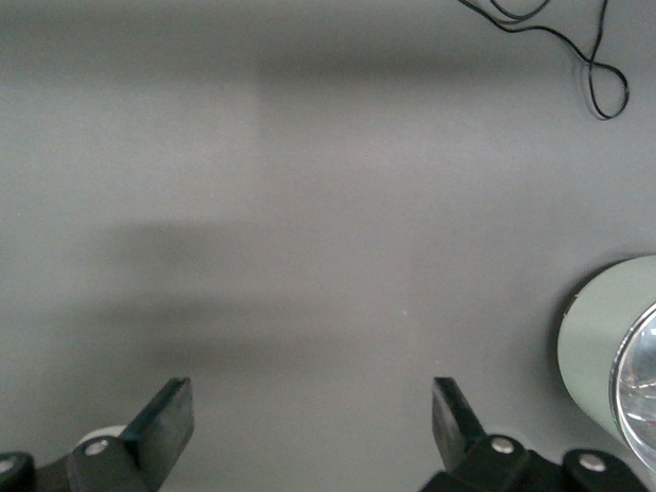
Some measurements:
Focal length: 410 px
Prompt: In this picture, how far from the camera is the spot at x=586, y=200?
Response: 54.3 cm

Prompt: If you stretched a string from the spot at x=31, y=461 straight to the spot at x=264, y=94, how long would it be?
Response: 50.2 cm

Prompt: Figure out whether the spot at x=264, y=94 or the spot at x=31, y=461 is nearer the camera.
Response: the spot at x=31, y=461

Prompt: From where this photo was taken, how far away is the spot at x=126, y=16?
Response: 53.1 cm

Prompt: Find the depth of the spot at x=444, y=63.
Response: 52.6 cm

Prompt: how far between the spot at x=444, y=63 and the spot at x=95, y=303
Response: 58.2 cm

